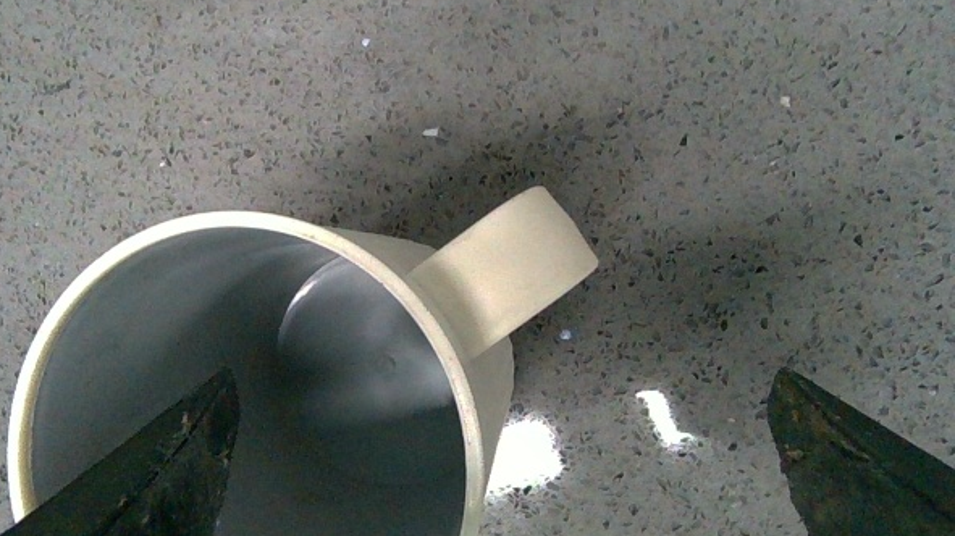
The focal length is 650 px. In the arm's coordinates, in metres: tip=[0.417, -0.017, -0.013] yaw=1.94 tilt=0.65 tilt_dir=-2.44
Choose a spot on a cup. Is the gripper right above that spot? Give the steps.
Cup: pixel (364, 344)
Going straight down, the gripper lands at: (489, 384)
Offset right in the picture: about -0.051 m
Offset up in the picture: about -0.003 m
Picture right, in the arm's axes = (cos(yaw), sin(yaw)) = (cos(1.94), sin(1.94)) = (-0.361, 0.933)
Picture up, in the arm's axes = (-sin(yaw), cos(yaw)) = (-0.933, -0.361)
Move = offset right * picture right + offset up * picture up = -0.051 * (-0.361, 0.933) + (-0.003) * (-0.933, -0.361) = (0.021, -0.046) m
Goal = tip + move = (0.417, -0.017) + (0.021, -0.046) = (0.438, -0.063) m
Distance to move = sqrt(0.021^2 + (-0.046)^2) = 0.051 m
Lined up (within 0.02 m)? 0.051 >= 0.02, so no
